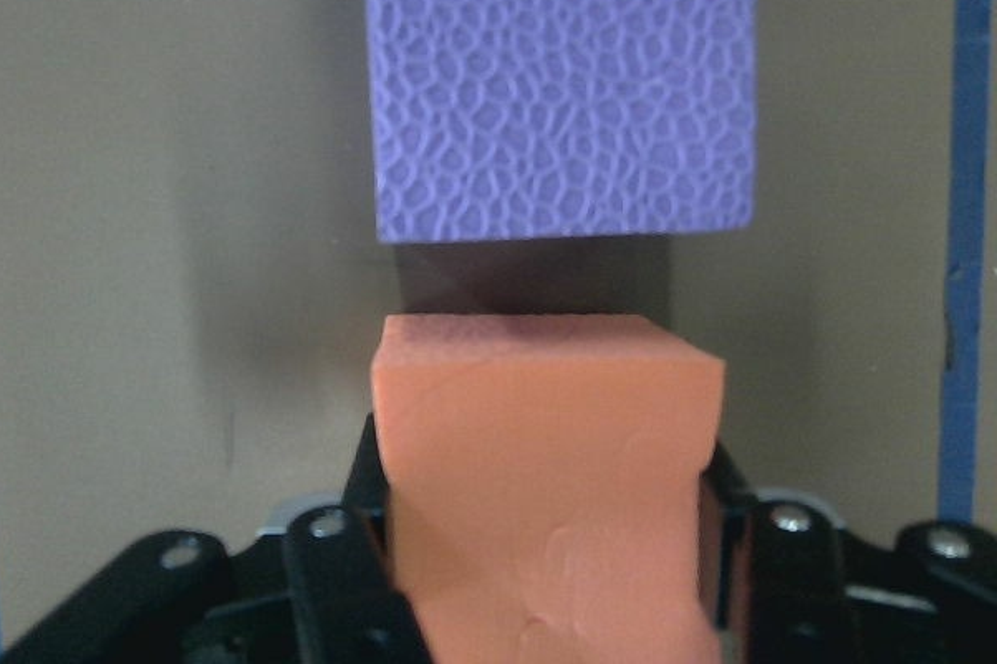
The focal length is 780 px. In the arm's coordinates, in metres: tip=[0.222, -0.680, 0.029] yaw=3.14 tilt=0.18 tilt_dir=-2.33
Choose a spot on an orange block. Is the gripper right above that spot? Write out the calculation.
Orange block: at (540, 482)
Where the gripper would land: (536, 451)
Error right in the image ≈ -0.005 m
Error up in the image ≈ 0.005 m, after correcting for the viewing angle (in raw pixels, the point is below the landing spot)
Image right, in the arm's axes = (cos(yaw), sin(yaw)) = (cos(3.14), sin(3.14)) = (-1.000, 0.002)
Image up, in the arm's axes = (-sin(yaw), cos(yaw)) = (-0.002, -1.000)
Move = error right × image right + error up × image up = -0.005 × (-1.000, 0.002) + 0.005 × (-0.002, -1.000) = (0.005, -0.005) m
Goal = tip + move = (0.222, -0.680) + (0.005, -0.005) = (0.227, -0.685) m
Length of the move = √(0.005² + (-0.005)²) = 0.007 m
Lined up (within 0.02 m)? 0.007 < 0.02, so yes
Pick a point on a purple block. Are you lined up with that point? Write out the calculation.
Purple block: at (563, 53)
Where the gripper would land: (536, 451)
Error right in the image ≈ -0.001 m
Error up in the image ≈ 0.073 m
Image right, in the arm's axes = (cos(yaw), sin(yaw)) = (cos(3.14), sin(3.14)) = (-1.000, 0.002)
Image up, in the arm's axes = (-sin(yaw), cos(yaw)) = (-0.002, -1.000)
Move = error right × image right + error up × image up = -0.001 × (-1.000, 0.002) + 0.073 × (-0.002, -1.000) = (0.001, -0.073) m
Goal = tip + move = (0.222, -0.680) + (0.001, -0.073) = (0.223, -0.753) m
Length of the move = √(0.001² + (-0.073)²) = 0.073 m
Lined up (within 0.02 m)? 0.073 ≥ 0.02, so no
